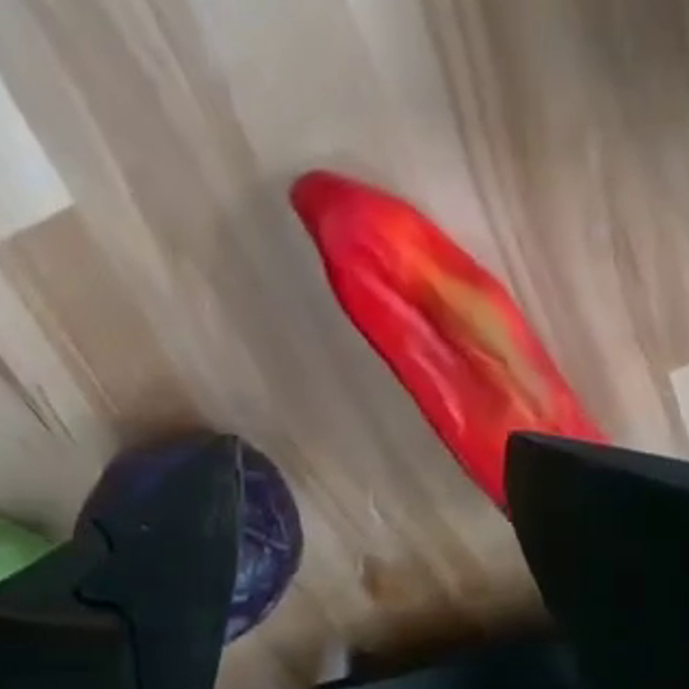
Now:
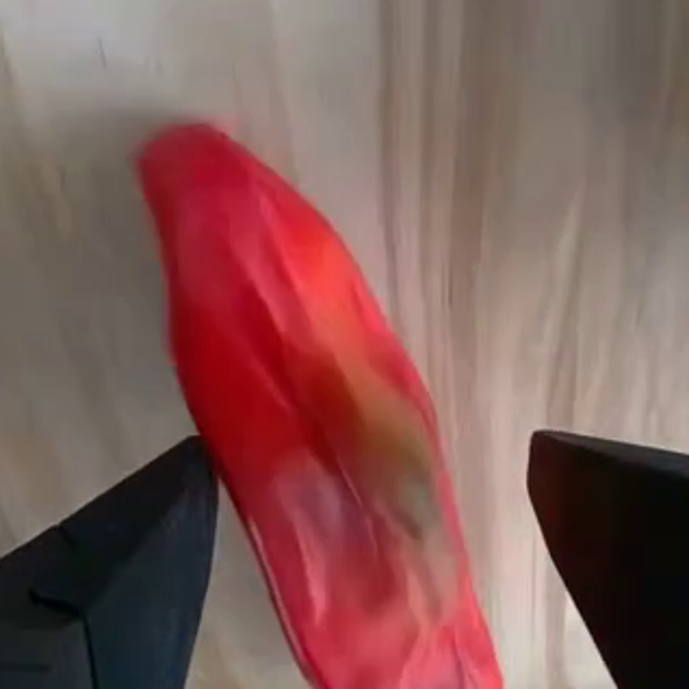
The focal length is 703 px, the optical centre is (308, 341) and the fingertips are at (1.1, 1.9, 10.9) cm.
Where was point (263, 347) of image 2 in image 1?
[382, 279]
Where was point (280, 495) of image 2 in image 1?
[412, 353]
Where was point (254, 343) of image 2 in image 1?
[377, 278]
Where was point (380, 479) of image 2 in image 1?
[471, 336]
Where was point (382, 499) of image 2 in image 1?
[475, 346]
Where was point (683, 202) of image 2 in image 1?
[668, 110]
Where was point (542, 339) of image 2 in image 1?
[600, 225]
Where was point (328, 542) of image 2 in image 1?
[451, 377]
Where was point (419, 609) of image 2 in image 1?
[524, 410]
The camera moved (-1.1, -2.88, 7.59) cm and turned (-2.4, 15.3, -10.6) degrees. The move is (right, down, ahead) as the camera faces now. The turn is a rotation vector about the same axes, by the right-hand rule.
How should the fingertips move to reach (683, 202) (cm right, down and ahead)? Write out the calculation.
Match in image 1: (668, 110)
Lens distortion: small
Without the rotation = (668, 110) rotated by (2.4, -15.3, 10.6) degrees = (493, 150)
Disparity in x = 493 - 683 = -190 px
Pixels from centre = 493 - 308 = 185 px
Depth = (focal length · move right - pixels from centre · move ahead) / disparity = (703 · (-1.1) - 185 · 7.59) / (-190) = (-773.3 - 1404.15) / (-190) = -2177.45 / (-190) = 11.5 cm
Right of the camera = (x - centre x) · depth / focal length = (683 - 308) · 11.5 / 703 = 6.1 cm
Down from the camera = (y - centre y) · depth / focal length = (202 - 341) · 11.5 / 703 = -2.3 cm
Offset = (right, down, depth) - fingertips = (6.1, -2.3, 11.5) - (1.1, 1.9, 10.9) = (5.0, -4.2, 0.6) cm
Would the fingertips close on that exact spot? no
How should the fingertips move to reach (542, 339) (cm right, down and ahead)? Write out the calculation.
Match in image 1: (600, 225)
Lens distortion: small
Without the rotation = (600, 225) rotated by (2.4, -15.3, 10.6) degrees = (417, 240)
Disparity in x = 417 - 542 = -125 px
Pixels from centre = 417 - 308 = 109 px
Depth = (focal length · move right - pixels from centre · move ahead) / disparity = (703 · (-1.1) - 109 · 7.59) / (-125) = (-773.3 - 827.31) / (-125) = -1600.61 / (-125) = 12.8 cm
Right of the camera = (x - centre x) · depth / focal length = (542 - 308) · 12.8 / 703 = 4.3 cm
Down from the camera = (y - centre y) · depth / focal length = (339 - 341) · 12.8 / 703 = 0.0 cm
Offset = (right, down, depth) - fingertips = (4.3, 0.0, 12.8) - (1.1, 1.9, 10.9) = (3.2, -1.9, 1.9) cm
Would the fingertips close on that exact spot? no
